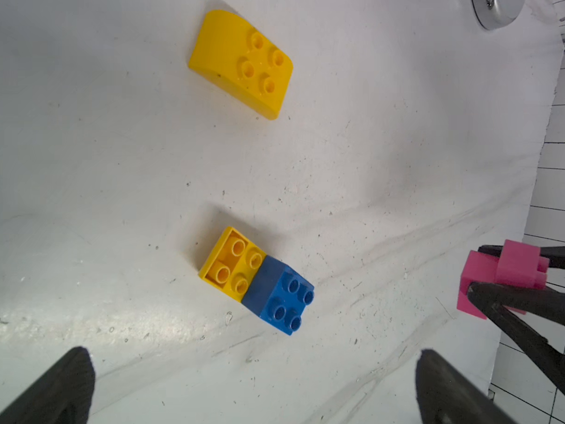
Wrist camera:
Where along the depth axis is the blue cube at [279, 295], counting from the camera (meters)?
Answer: 0.185 m
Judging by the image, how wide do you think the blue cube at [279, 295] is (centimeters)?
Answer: 3.7 cm
